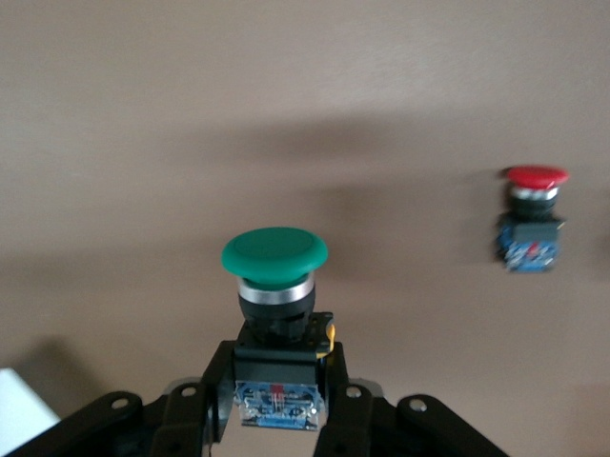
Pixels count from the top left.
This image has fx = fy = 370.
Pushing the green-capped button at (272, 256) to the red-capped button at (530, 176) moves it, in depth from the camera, farther
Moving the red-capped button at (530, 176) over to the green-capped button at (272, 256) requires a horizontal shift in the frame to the left.
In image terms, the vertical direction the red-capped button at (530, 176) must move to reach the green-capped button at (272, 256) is down.
